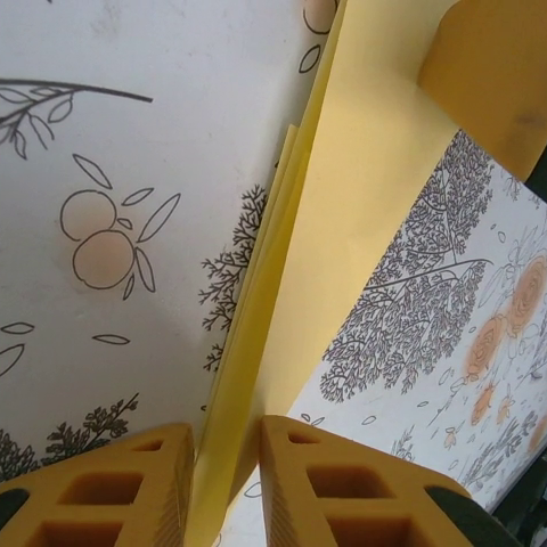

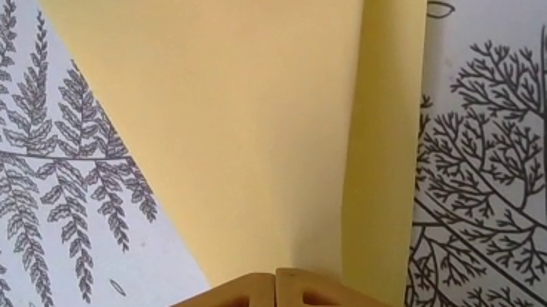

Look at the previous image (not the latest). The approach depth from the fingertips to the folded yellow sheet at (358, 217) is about 3.2 cm.
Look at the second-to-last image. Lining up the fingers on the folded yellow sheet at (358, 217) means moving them 3.1 cm right and 3.8 cm up.
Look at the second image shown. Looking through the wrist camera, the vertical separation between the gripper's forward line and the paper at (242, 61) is 3.1 cm up.
